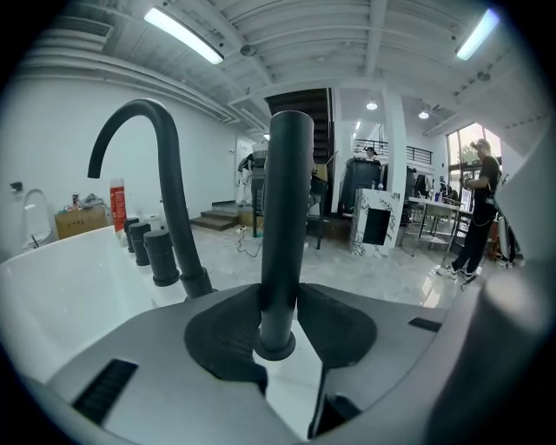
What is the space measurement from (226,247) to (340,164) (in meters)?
2.669

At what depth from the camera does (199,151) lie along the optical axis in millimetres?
3028

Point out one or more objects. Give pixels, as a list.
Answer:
- holder (275, 350)

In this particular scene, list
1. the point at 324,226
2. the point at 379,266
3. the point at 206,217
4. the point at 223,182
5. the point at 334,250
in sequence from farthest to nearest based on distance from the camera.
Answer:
the point at 223,182, the point at 206,217, the point at 324,226, the point at 334,250, the point at 379,266

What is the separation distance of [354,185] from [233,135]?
4286 millimetres

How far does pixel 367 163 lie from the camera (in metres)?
2.285

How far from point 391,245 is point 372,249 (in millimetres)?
797

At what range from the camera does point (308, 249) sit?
6.635 feet

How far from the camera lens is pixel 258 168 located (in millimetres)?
2915

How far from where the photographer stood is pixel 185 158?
269.9 cm

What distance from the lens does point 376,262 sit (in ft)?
5.360

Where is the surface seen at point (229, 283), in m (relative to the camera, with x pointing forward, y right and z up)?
(1.145, -0.500, -0.634)

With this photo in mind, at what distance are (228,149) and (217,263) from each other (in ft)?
13.168

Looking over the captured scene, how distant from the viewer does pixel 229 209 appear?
3.549 meters

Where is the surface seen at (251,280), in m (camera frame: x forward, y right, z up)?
(1.217, -0.298, -0.617)

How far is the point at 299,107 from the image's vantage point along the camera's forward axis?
3000 millimetres

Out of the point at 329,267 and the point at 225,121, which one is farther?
the point at 225,121
